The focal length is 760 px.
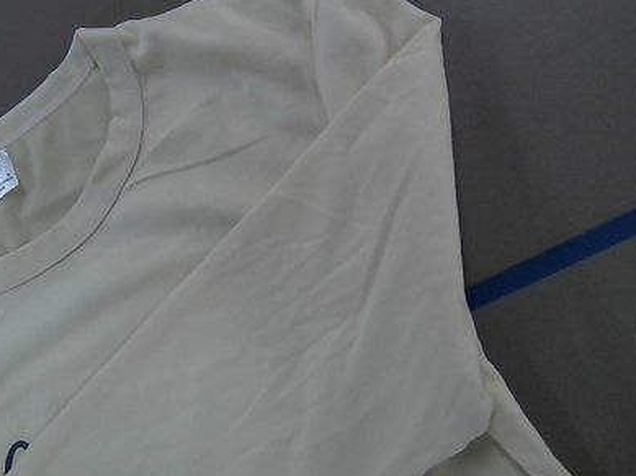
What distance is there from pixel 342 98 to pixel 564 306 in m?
0.129

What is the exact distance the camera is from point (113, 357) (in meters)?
0.372

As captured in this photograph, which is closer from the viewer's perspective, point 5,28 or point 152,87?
point 152,87

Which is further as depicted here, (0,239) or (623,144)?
(0,239)

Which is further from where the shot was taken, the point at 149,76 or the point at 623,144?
the point at 149,76

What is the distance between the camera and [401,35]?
0.340 meters

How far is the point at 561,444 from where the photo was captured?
12.58 inches

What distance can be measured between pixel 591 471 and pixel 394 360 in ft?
0.294

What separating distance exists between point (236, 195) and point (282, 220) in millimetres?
29

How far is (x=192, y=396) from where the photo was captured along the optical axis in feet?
1.175

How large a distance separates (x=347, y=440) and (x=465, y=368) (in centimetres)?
6.4

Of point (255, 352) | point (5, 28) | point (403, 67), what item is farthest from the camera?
point (5, 28)

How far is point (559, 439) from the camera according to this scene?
32.0 centimetres

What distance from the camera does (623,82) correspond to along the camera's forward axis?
32.2 centimetres

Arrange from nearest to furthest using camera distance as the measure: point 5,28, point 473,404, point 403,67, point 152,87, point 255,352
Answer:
point 473,404, point 403,67, point 255,352, point 152,87, point 5,28

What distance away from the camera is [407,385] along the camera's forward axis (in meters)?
0.316

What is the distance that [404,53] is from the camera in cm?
32.8

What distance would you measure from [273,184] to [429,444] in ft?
0.444

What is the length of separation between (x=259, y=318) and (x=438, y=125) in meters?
0.118

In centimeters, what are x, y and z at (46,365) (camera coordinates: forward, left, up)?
(38.4, 14.2, -6.7)

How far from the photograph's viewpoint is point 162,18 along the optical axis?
37.2 cm

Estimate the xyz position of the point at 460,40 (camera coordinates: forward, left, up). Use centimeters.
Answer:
(34.0, -6.1, 8.6)

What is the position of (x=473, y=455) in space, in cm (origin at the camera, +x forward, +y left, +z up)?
(32.6, -6.5, -9.2)
